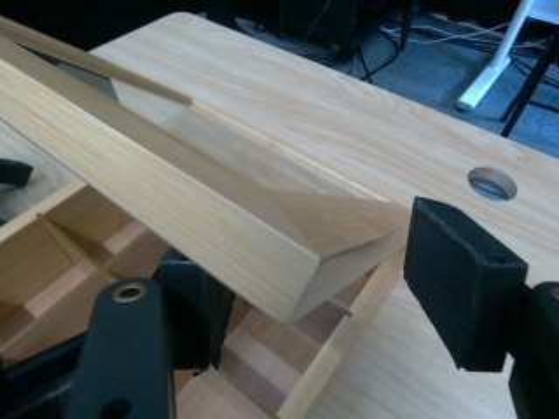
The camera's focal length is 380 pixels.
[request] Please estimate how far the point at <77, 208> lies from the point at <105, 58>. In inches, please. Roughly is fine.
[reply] 13 inches
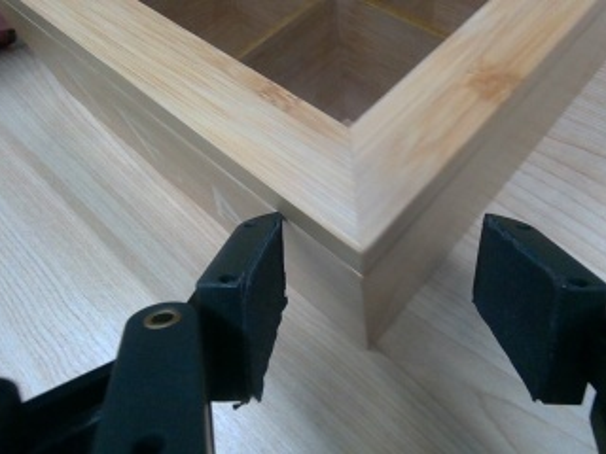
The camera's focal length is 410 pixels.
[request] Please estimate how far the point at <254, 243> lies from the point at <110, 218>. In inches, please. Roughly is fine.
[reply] 6 inches
